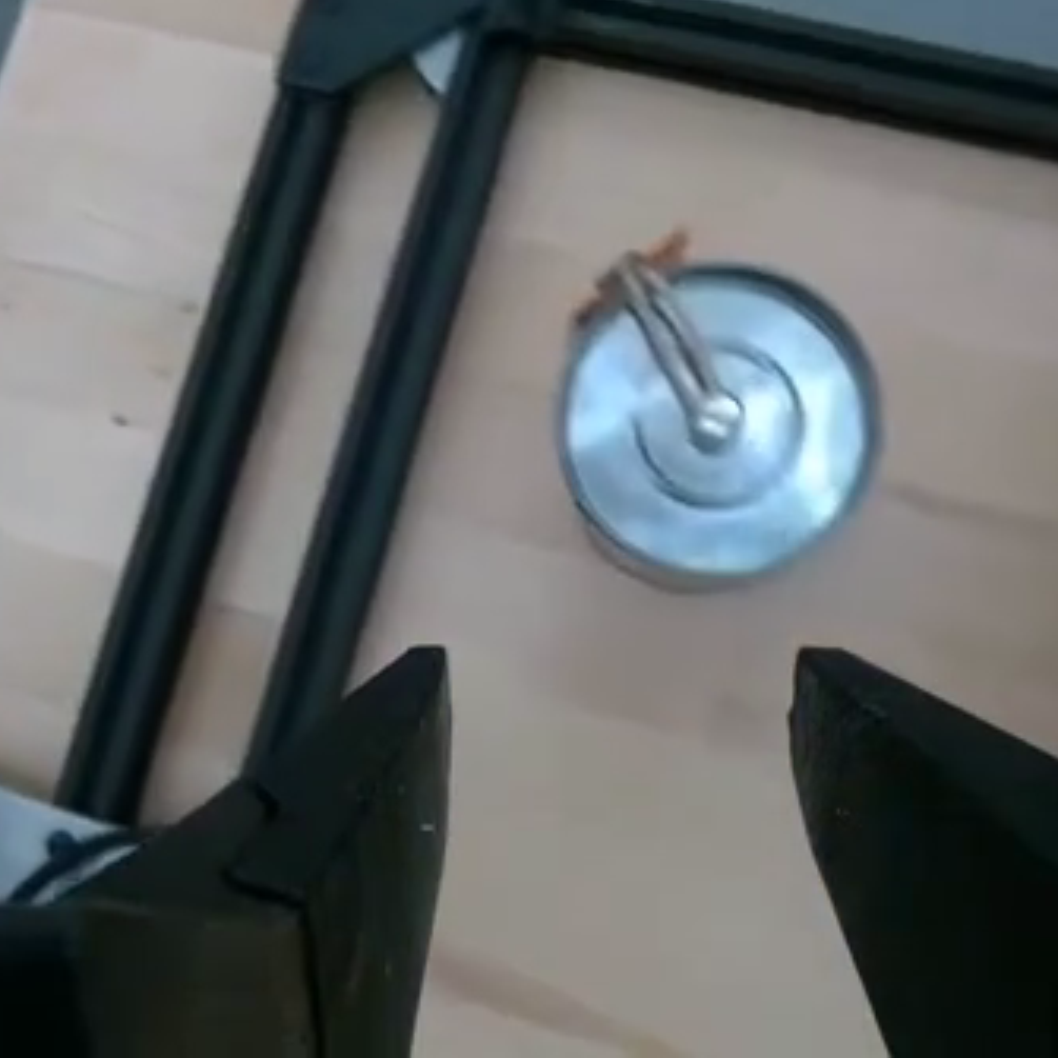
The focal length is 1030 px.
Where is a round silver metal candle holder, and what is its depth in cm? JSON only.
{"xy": [721, 405], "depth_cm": 23.8}
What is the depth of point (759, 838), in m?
0.312
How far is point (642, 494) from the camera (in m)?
0.243
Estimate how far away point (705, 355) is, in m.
0.239
